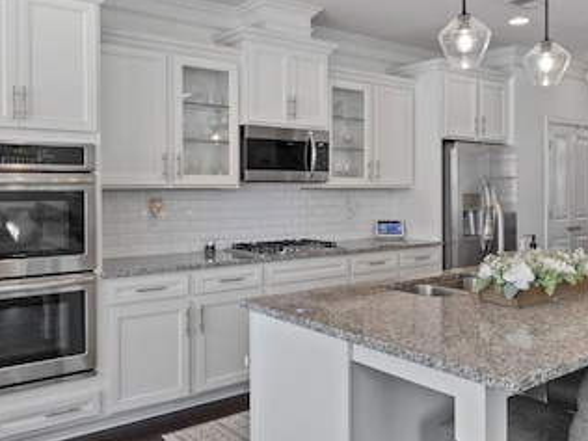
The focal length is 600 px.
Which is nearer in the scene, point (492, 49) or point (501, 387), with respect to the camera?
point (501, 387)

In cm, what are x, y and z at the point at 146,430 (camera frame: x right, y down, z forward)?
(-83, 119, 353)

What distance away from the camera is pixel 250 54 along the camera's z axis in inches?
164

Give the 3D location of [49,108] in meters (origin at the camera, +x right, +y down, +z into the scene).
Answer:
(-1.28, -0.60, 3.20)

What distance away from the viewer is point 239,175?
4.19 m

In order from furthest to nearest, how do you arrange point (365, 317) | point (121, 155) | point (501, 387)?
1. point (121, 155)
2. point (365, 317)
3. point (501, 387)

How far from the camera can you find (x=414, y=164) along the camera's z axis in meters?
5.26

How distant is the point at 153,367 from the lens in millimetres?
3596

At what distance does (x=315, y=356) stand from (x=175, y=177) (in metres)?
2.13

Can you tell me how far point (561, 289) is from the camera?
2.51 metres

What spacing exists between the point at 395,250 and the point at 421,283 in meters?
1.82

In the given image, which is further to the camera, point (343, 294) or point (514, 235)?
point (514, 235)

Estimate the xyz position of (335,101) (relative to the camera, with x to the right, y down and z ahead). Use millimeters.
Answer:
(351, -979, 4826)

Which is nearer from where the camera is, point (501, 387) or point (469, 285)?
point (501, 387)

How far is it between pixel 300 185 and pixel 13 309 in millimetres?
2134

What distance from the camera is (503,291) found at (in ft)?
7.57

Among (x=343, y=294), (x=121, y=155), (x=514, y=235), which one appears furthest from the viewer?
(x=514, y=235)

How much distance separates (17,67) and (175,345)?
1.77 metres

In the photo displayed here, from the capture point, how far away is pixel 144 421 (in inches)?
145

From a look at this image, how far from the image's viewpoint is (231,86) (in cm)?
411

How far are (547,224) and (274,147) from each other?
3.07m

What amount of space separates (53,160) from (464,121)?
11.4ft

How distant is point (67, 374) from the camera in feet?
10.9
